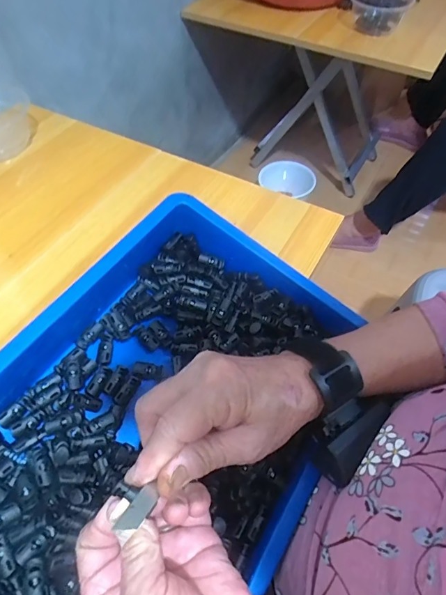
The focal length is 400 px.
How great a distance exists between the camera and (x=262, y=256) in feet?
1.280

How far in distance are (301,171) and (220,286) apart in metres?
0.952

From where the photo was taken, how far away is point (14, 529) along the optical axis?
0.286 meters

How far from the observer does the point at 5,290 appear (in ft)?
1.626

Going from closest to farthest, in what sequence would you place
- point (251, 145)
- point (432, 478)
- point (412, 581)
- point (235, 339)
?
1. point (412, 581)
2. point (432, 478)
3. point (235, 339)
4. point (251, 145)

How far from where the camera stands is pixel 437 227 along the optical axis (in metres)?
1.212

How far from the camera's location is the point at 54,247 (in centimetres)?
53.2

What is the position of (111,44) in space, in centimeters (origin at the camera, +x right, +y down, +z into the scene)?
(-23.4, -53.1, 85.4)

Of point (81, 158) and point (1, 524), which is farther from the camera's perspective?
point (81, 158)

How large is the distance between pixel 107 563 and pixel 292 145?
143.7 centimetres

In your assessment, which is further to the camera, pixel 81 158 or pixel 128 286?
pixel 81 158

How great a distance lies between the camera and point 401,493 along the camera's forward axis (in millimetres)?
241

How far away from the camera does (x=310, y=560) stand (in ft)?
0.879

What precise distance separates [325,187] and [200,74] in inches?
21.52

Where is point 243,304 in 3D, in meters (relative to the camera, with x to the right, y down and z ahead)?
(0.022, 0.007, 0.411)

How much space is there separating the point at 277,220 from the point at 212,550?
1.411 feet

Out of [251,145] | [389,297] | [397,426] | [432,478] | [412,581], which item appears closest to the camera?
[412,581]

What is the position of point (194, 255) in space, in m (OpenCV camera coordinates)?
(-0.029, -0.044, 0.419)

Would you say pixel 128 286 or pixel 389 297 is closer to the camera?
pixel 128 286

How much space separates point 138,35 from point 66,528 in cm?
97.5

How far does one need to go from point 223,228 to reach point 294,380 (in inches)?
6.98

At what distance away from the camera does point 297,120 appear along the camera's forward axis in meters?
1.290

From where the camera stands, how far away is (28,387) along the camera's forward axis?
1.125ft
